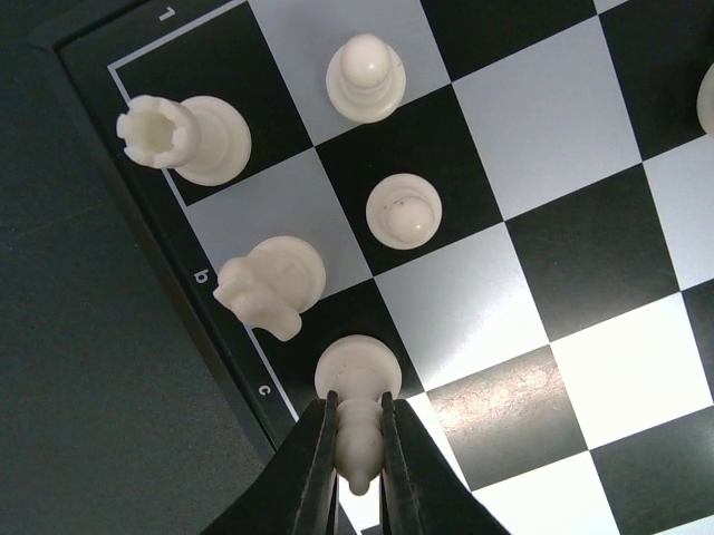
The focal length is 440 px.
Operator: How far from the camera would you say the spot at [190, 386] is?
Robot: It's 126 mm away.
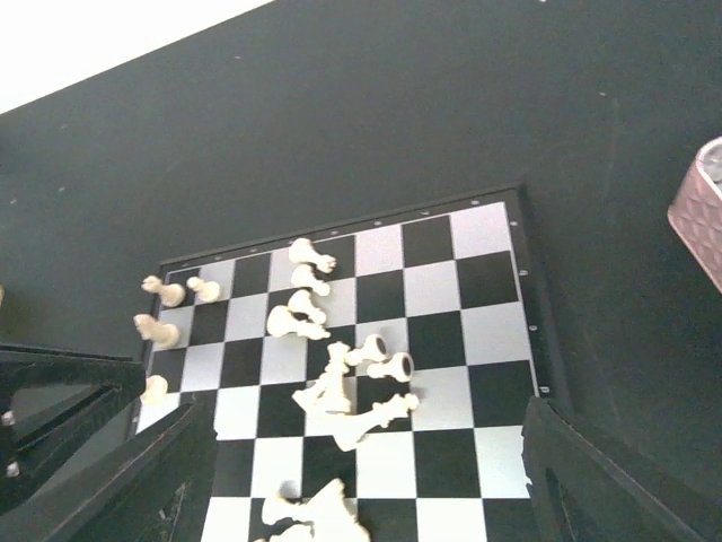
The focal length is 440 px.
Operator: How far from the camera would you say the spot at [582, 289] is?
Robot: It's 240 mm away.
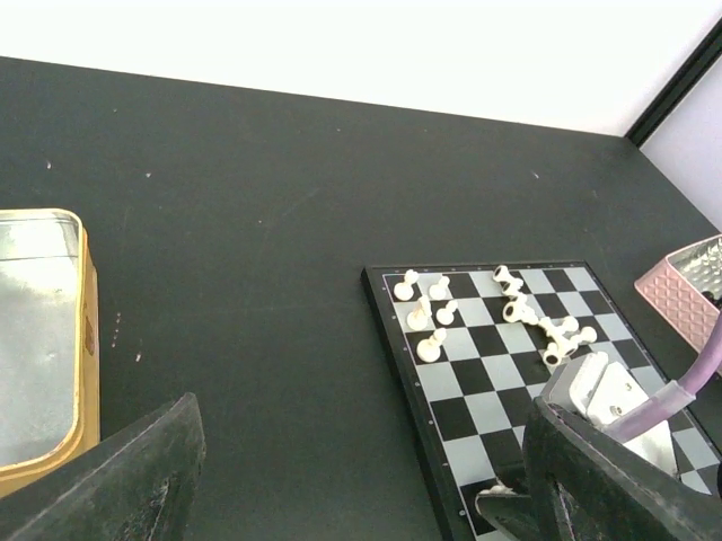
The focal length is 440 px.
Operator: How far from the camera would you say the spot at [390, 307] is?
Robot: It's 393 mm away.
